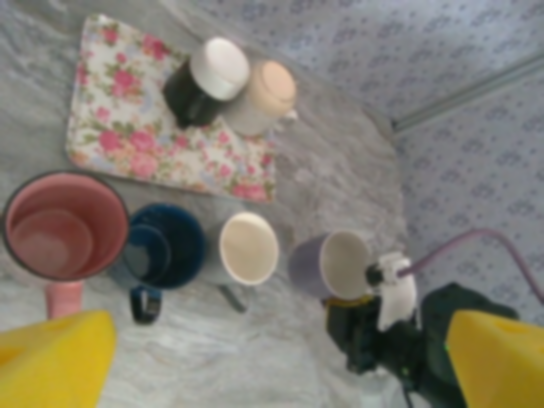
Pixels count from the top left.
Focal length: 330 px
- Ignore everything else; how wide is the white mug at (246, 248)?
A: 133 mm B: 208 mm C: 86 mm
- C: 86 mm
